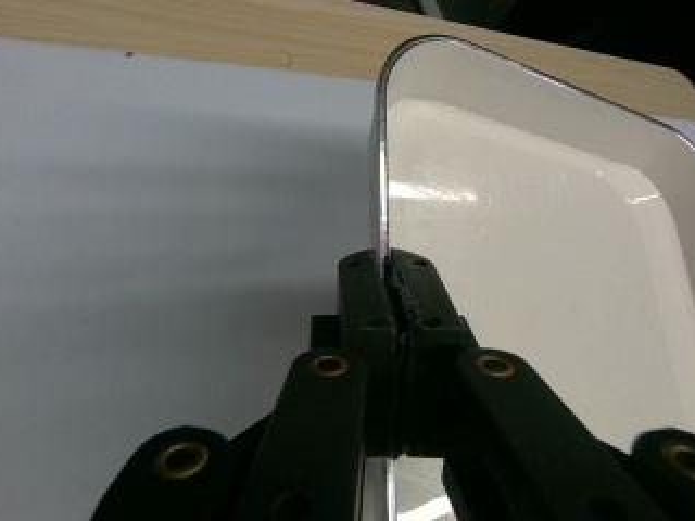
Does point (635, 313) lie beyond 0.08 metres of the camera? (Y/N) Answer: Y
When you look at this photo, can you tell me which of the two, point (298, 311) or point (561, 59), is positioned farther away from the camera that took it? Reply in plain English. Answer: Between point (298, 311) and point (561, 59), the greater distance from the camera belongs to point (561, 59).
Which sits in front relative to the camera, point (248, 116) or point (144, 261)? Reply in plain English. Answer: In the comparison between point (248, 116) and point (144, 261), the closer to the camera is point (144, 261).
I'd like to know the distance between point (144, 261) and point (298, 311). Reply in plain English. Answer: The vector from point (144, 261) to point (298, 311) has a length of 0.06 metres.
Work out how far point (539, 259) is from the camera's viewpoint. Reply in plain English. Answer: Point (539, 259) sits 0.17 metres from the camera.
